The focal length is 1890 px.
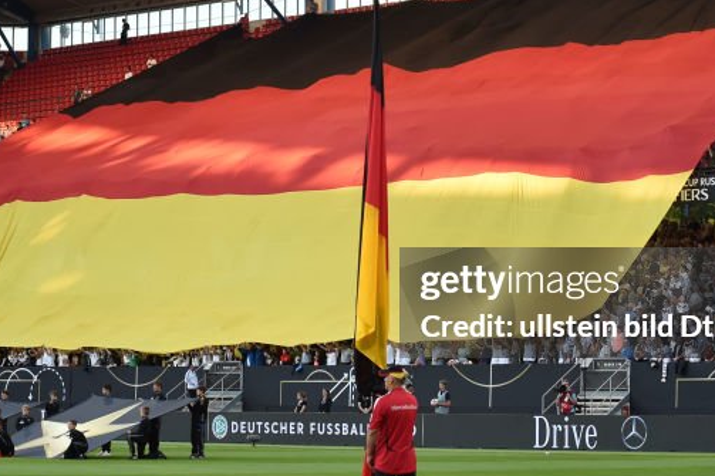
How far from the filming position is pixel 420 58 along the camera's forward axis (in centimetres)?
5682

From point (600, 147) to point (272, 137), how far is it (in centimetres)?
1245

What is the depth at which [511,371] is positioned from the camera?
43176 millimetres

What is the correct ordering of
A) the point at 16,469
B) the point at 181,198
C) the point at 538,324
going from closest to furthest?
the point at 16,469 → the point at 538,324 → the point at 181,198

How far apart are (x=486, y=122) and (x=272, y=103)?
410 inches

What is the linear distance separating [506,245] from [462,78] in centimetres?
917

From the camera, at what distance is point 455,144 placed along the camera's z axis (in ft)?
164

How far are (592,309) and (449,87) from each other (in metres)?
12.4

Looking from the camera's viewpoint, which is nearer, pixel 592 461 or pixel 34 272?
pixel 592 461

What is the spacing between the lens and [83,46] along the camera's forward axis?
7207cm

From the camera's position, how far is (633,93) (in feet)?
162

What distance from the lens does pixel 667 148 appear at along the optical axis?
45784 mm

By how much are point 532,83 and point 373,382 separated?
1378 inches

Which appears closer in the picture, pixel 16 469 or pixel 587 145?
pixel 16 469

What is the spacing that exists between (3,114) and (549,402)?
3237cm

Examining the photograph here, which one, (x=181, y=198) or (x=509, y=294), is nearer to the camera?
(x=509, y=294)

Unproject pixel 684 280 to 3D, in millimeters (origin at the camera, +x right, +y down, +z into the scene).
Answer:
(7671, 989, 44924)

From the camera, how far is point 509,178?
156 feet

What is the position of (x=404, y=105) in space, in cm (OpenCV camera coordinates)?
(133, -376, 5365)

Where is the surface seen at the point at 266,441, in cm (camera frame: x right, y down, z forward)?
(-215, 480, 4482)

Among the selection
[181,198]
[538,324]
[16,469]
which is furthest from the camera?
[181,198]

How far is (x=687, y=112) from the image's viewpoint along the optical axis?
47026mm

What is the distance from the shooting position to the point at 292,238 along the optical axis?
5145 centimetres
